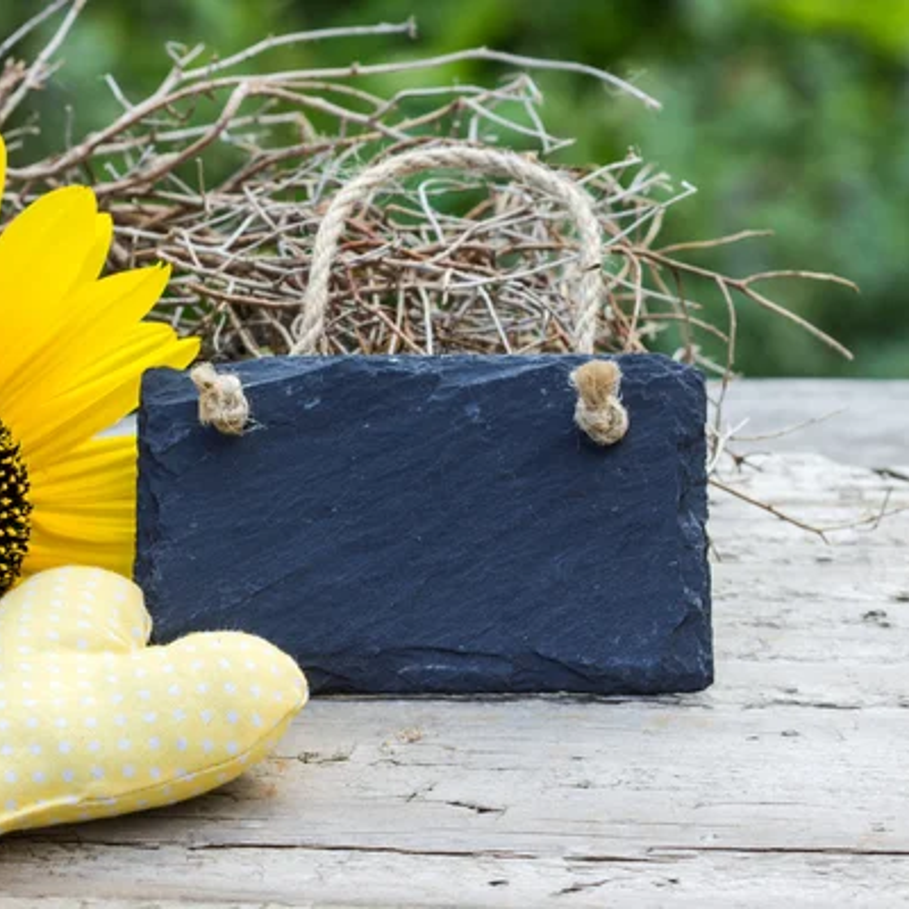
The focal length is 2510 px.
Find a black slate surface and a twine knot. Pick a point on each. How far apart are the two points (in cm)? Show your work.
Black slate surface: at (437, 523), depth ≈ 47.1 cm
Twine knot: at (598, 401), depth ≈ 46.8 cm
Gap in the image plane ≈ 3.8 cm
Depth gap = 47.1 - 46.8 = 0.3 cm
Distance = √(gap in the image plane² + depth gap²) = √(3.8² + 0.3²) = 3.8 cm
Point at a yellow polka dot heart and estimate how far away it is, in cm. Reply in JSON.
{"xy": [80, 719], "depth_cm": 41.3}
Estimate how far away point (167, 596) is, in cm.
47.1
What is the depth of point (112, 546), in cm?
48.3
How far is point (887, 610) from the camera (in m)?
0.520
